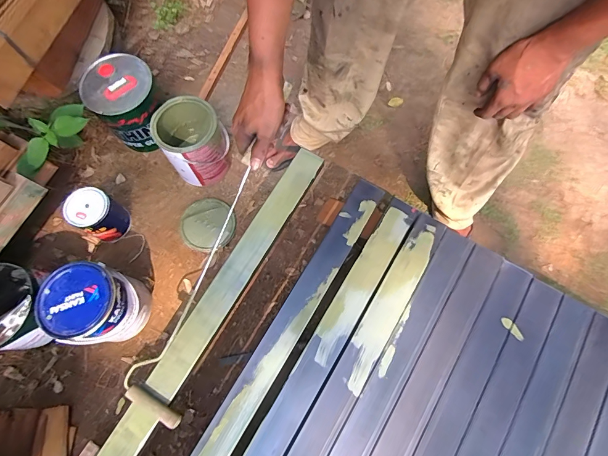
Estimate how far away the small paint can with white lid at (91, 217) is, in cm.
93.0
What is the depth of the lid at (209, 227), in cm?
98.6
